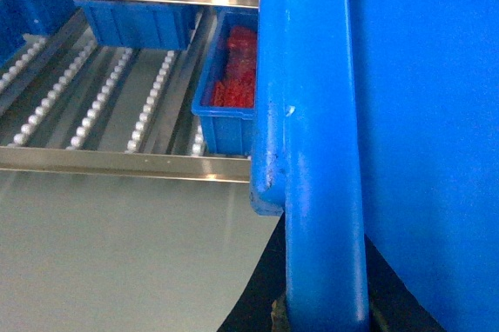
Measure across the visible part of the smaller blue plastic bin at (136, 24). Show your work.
Actual span ~ 32.3 cm
Edges: (88, 22), (193, 28)
Span in pixels = sqrt((193 - 88)**2 + (28 - 22)**2) = 105 px
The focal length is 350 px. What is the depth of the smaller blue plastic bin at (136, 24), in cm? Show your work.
Distance = focal length * actual span / span in pixels = 350 * 32.3 / 105 = 107.7 cm
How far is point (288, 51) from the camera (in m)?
0.076
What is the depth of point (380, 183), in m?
0.230
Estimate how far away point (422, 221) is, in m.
0.227
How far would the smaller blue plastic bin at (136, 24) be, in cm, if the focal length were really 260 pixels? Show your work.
Distance = focal length * actual span / span in pixels = 260 * 32.3 / 105 = 80.0 cm
